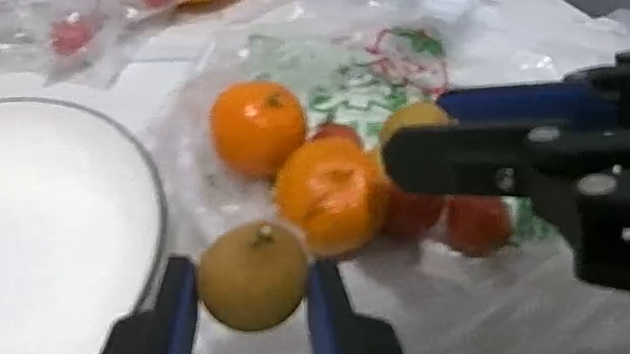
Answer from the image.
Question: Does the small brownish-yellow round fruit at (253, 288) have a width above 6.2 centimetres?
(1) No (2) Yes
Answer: (1)

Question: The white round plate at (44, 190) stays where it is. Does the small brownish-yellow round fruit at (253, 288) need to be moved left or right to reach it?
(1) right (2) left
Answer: (2)

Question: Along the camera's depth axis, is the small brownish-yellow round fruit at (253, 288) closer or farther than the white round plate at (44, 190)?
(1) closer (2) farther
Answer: (1)

